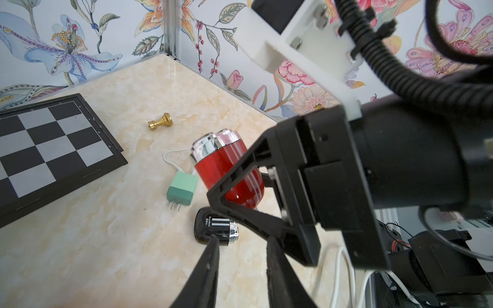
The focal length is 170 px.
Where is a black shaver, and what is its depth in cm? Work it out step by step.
Position in the image: (216, 229)
Endpoints: (194, 224), (238, 228)
Apparent size = √((238 - 194)² + (228 - 224)²) = 44 px
Real size ≈ 6.9 cm
Distance from the camera = focal length × real size / apparent size = 170 × 6.9 / 44 = 26.7 cm
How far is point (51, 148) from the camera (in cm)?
26.2
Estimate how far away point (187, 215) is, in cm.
29.9
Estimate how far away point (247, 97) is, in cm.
62.0
